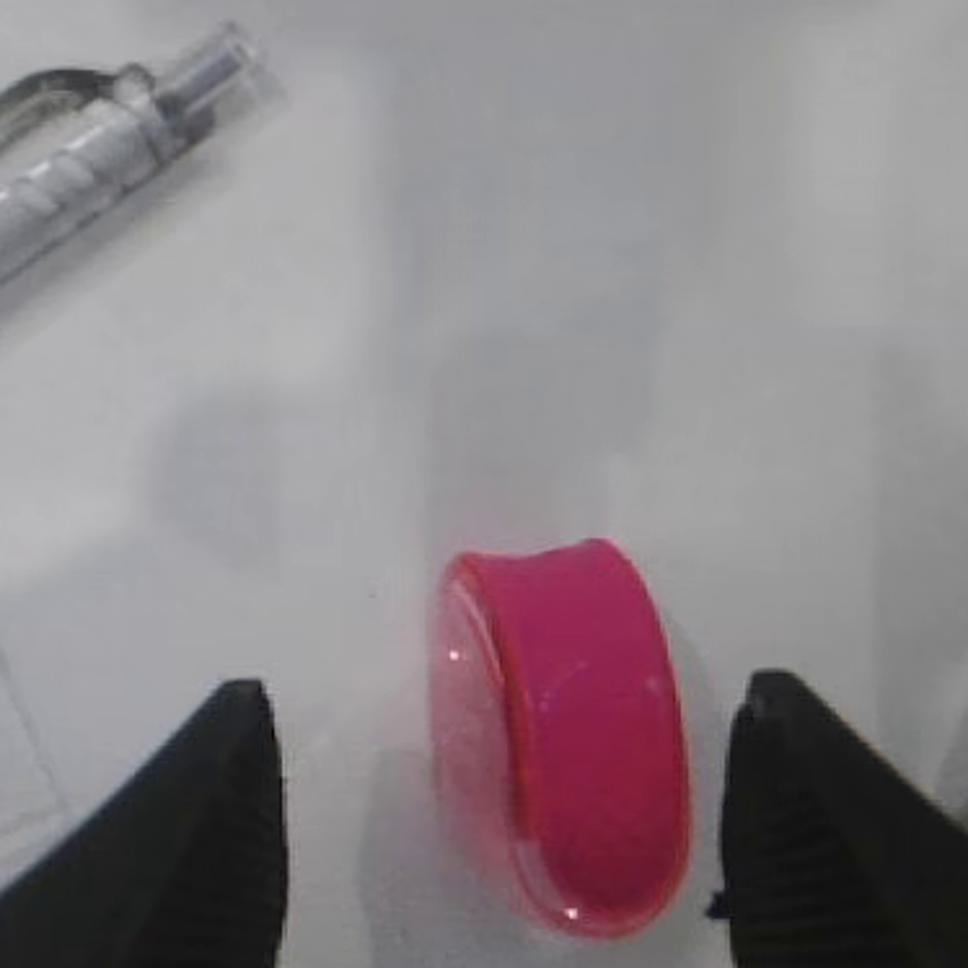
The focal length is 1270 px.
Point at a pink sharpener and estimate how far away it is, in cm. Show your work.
Position in the image: (555, 702)
Opposite edges: (536, 554), (580, 932)
Apparent size = sqrt((580 - 536)**2 + (932 - 554)**2) = 381 px
Actual size ~ 3.8 cm
Depth = focal length * actual size / apparent size = 1270 * 3.8 / 381 = 12.7 cm
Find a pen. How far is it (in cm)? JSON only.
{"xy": [73, 138], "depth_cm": 13.5}
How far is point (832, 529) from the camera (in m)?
0.17
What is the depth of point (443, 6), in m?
0.16
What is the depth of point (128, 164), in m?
0.14
